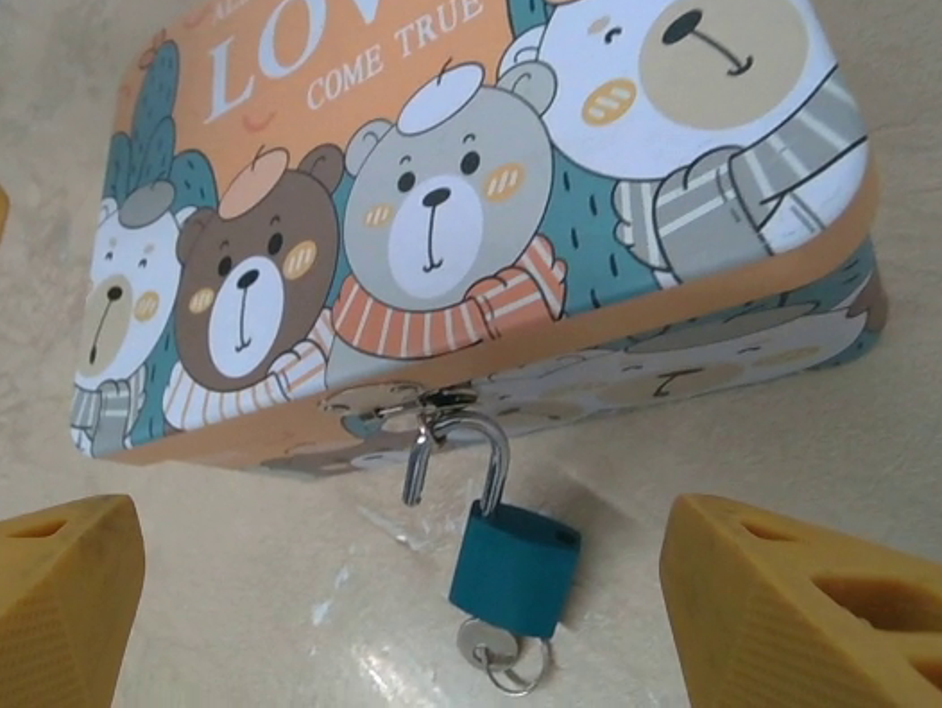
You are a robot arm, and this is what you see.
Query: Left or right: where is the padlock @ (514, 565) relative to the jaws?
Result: right
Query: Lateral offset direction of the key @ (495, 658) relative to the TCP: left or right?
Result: right
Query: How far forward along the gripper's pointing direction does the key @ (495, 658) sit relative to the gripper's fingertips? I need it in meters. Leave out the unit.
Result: 0.039
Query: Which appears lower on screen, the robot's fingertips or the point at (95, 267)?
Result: the robot's fingertips
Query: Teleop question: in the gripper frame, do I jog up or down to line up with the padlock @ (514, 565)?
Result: down
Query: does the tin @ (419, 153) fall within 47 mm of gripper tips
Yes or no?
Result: no
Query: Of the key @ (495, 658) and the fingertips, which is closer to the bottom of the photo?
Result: the key @ (495, 658)
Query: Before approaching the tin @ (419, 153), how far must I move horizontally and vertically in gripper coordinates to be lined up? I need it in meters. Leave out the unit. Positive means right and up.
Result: 0.003, 0.033
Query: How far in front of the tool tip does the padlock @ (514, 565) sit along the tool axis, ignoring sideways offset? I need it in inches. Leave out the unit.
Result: 1.4
